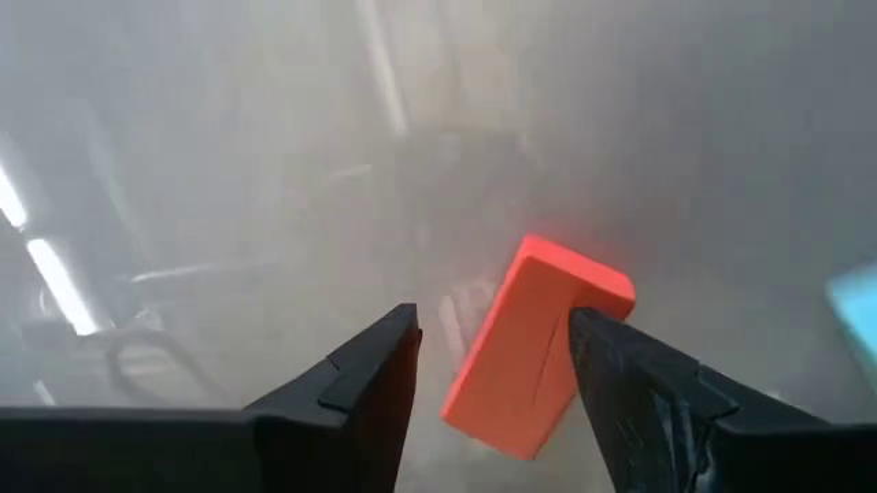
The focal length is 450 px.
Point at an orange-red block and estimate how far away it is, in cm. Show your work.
Position in the image: (513, 389)
Opposite edges: (492, 446), (586, 257)
Size in pixels = sqrt((586 - 492)^2 + (446 - 257)^2) = 211 px
Physical size: about 5.3 cm
Distance = focal length * physical size / size in pixels = 450 * 5.3 / 211 = 11.3 cm
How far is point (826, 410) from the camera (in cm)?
11.5
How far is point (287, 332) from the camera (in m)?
0.155
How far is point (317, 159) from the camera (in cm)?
12.8
